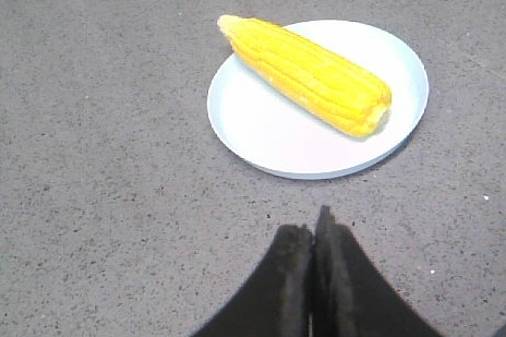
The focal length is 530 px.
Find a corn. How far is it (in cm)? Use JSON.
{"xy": [340, 92], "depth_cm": 40.1}
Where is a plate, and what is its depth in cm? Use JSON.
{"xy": [267, 130], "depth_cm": 43.8}
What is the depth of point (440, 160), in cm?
40.6
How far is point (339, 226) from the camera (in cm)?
12.1
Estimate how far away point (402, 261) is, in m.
0.35
